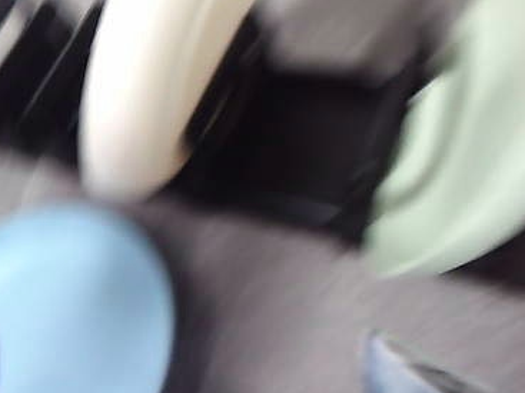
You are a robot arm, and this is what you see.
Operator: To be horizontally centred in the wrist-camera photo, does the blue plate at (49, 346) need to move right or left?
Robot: right
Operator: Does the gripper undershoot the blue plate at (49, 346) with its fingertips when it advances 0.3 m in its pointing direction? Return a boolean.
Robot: false
